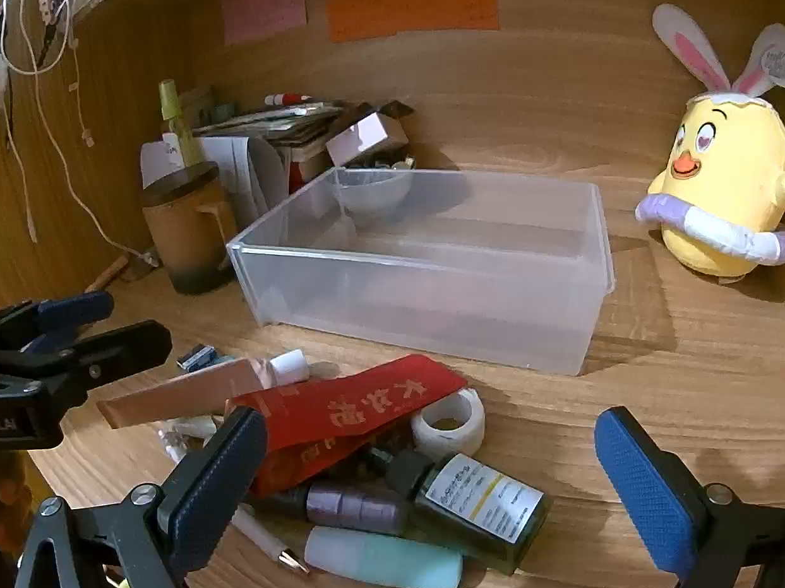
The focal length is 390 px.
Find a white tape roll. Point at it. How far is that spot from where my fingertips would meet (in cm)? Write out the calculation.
Where the fingertips would meet: pixel (433, 410), depth ≈ 12.9 cm
White tape roll: pixel (459, 411), depth ≈ 20.6 cm
Ahead = object depth - fingertip depth = 20.6 - 12.9 = 7.7 cm
Right of the fingertips ≈ 1.5 cm
Down from the fingertips ≈ 2.2 cm
Total distance = √(ahead² + right² + down²) = √(7.7² + 1.5² + 2.2²) = 8.1 cm
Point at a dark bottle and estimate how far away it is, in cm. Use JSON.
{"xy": [476, 511], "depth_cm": 13.8}
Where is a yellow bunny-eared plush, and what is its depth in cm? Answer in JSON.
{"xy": [729, 166], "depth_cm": 23.1}
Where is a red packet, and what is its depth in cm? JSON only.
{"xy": [318, 419], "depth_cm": 17.9}
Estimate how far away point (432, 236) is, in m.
0.384
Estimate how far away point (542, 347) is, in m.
0.232
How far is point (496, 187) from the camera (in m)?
0.333
